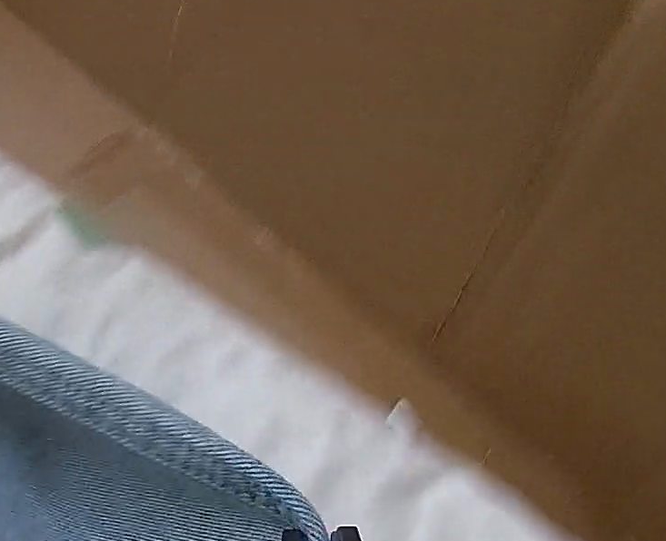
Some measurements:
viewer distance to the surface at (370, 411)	28.5 cm
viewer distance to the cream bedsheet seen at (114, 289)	29.3 cm
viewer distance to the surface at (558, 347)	28.9 cm
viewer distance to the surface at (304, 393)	28.1 cm
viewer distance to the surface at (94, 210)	32.7 cm
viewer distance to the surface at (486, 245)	29.6 cm
